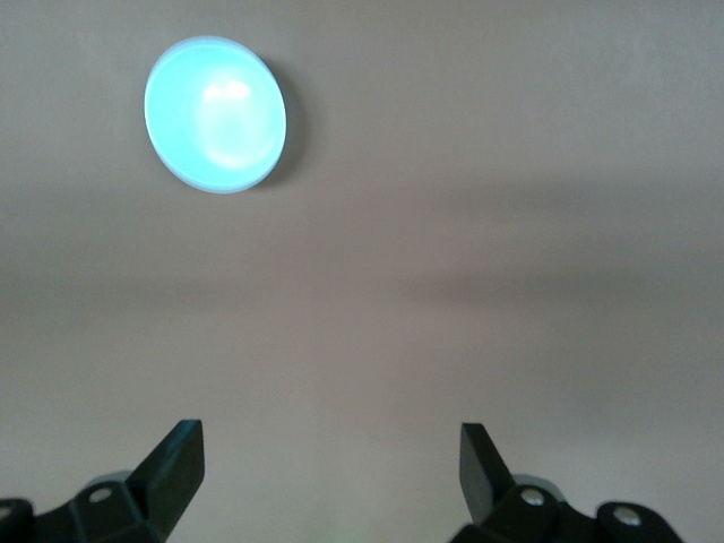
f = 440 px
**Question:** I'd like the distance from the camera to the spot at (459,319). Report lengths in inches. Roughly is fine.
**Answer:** 19

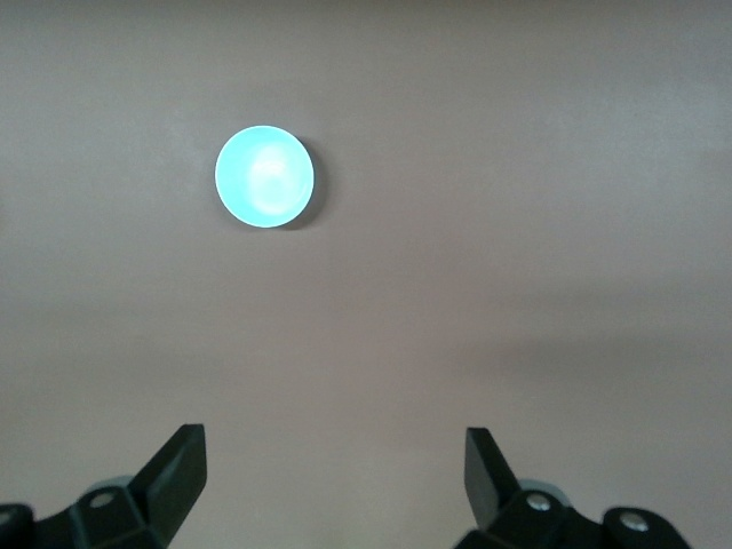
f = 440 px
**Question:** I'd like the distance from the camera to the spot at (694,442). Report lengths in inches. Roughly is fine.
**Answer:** 24

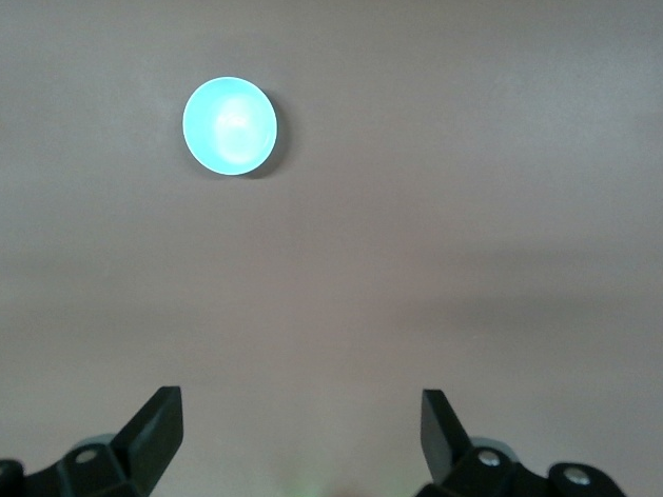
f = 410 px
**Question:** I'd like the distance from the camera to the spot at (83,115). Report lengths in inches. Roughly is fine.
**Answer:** 22

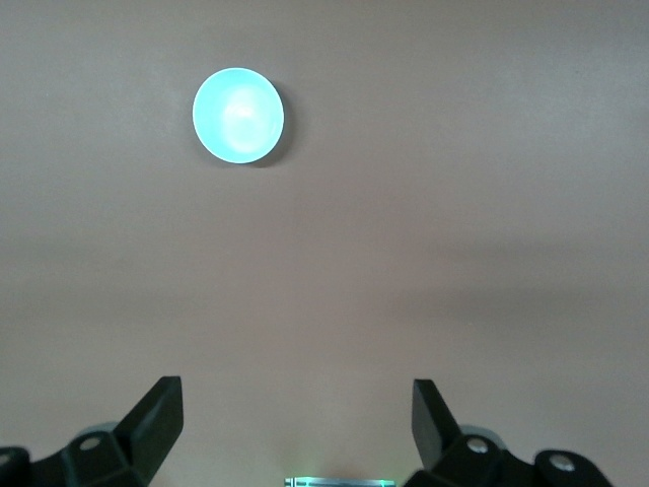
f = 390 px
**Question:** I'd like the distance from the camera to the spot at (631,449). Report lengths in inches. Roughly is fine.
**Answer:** 26

